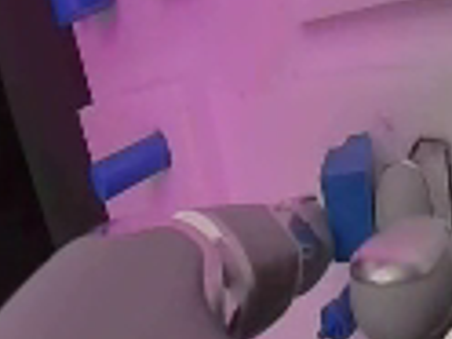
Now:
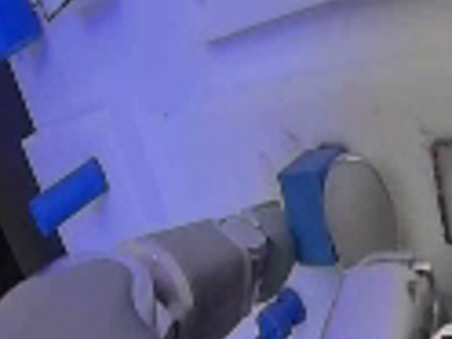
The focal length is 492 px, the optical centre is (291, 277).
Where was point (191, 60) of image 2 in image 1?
[282, 40]
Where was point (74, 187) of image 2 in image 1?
[134, 159]
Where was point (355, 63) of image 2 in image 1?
out of view
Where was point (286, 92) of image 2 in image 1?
[388, 81]
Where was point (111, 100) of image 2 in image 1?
[185, 75]
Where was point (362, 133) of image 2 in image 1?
out of view
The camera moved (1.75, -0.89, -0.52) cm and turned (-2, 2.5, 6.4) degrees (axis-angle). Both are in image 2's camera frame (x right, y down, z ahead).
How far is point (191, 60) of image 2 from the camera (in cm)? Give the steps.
Same point in image 1: (282, 40)
Lens distortion: too large to triangulate
Depth by eye ≈ 16.4 cm
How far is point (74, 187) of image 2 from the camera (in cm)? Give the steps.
Same point in image 1: (134, 159)
Lens distortion: too large to triangulate
Depth by eye ≈ 21.5 cm
